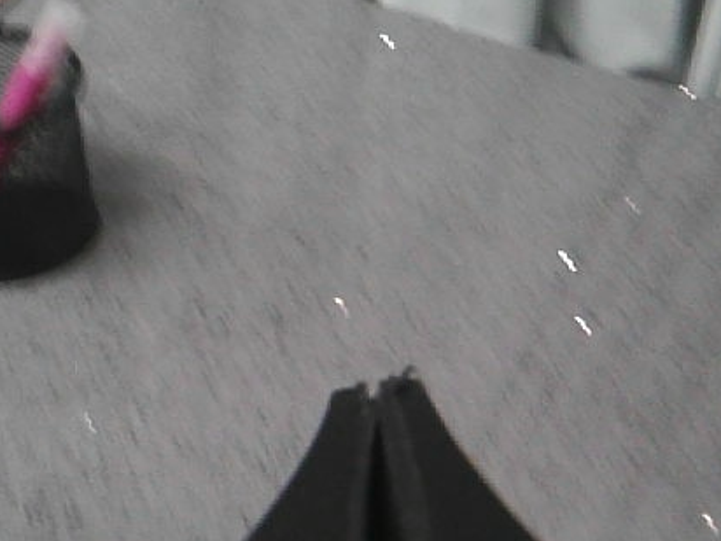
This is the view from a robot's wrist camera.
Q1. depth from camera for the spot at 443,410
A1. around 389 millimeters

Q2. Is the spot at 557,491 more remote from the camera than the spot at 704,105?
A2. no

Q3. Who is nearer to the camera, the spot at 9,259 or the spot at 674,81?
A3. the spot at 9,259

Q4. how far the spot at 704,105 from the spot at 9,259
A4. around 456 millimeters

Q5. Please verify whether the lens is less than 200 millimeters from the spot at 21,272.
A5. no

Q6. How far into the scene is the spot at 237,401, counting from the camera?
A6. around 384 millimeters

